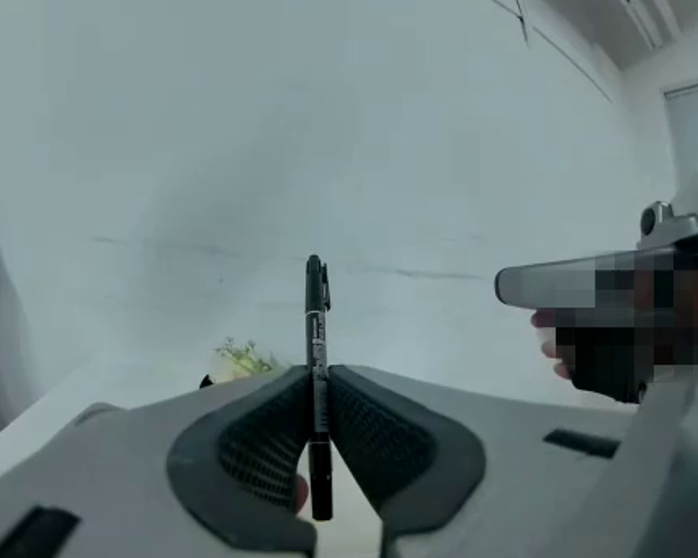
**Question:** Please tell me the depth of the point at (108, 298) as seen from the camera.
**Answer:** Estimated at 42.0 cm.

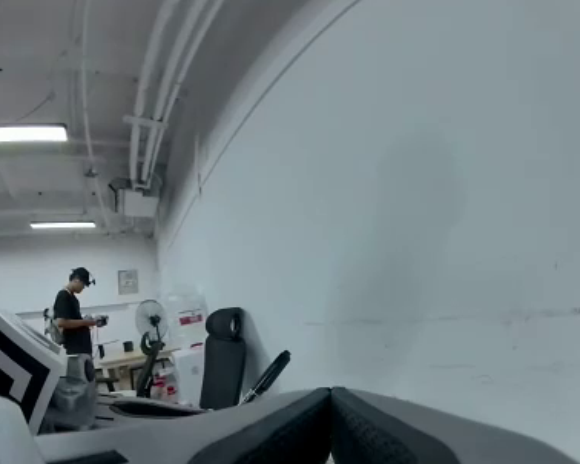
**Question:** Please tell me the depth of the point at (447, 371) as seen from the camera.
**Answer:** Estimated at 36.4 cm.

